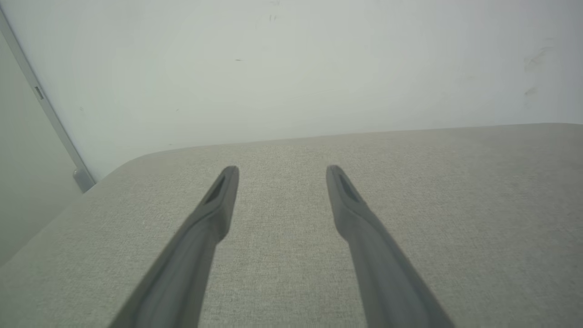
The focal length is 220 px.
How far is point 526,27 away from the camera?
55.8cm

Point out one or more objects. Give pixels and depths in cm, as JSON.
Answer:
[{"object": "grey post", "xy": [45, 106], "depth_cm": 66.2}]

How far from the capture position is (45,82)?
0.644 meters

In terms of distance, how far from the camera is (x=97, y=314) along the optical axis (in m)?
0.196

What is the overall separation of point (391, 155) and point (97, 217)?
47.5 cm

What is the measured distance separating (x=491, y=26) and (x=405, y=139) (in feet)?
1.479

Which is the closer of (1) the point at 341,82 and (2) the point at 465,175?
(2) the point at 465,175

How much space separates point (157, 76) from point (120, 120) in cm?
21.3

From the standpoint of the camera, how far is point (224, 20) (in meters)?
0.563

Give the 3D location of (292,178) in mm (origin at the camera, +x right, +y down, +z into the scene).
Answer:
(0, 34, 348)

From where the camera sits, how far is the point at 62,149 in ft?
2.354

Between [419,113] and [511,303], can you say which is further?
[419,113]

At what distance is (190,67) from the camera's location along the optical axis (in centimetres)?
61.9

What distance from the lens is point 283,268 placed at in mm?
222

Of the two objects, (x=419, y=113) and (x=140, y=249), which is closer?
(x=140, y=249)

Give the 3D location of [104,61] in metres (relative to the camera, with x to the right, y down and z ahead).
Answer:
(-0.538, -0.273, 0.613)

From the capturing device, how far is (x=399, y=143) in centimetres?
42.4

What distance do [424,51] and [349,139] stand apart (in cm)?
36.9
